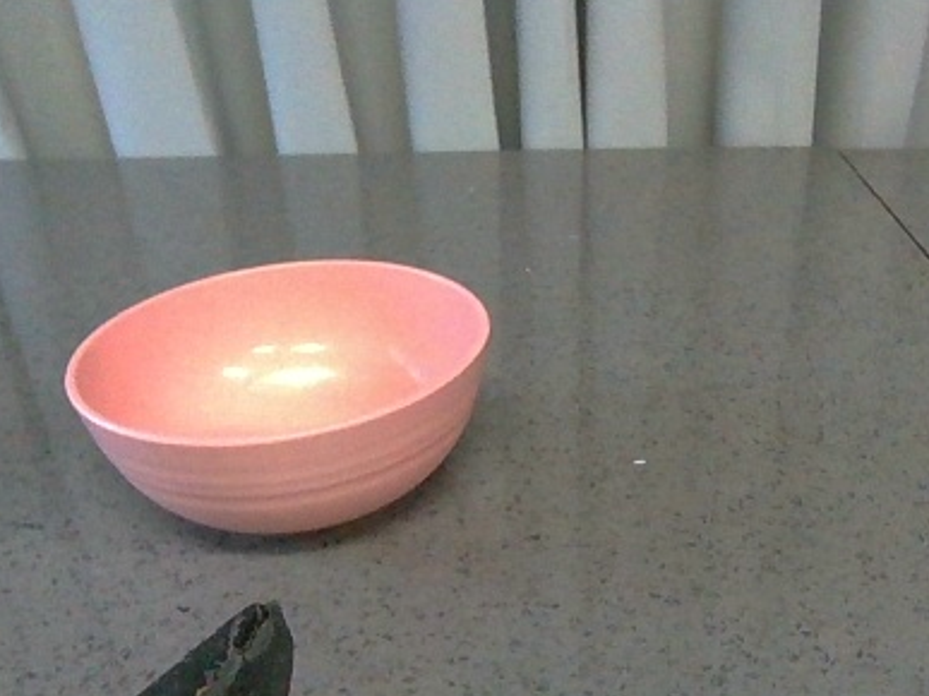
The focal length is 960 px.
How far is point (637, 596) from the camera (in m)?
0.287
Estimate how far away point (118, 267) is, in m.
0.530
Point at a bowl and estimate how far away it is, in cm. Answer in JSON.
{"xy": [284, 399], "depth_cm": 37.7}
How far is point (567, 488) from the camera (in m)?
0.337
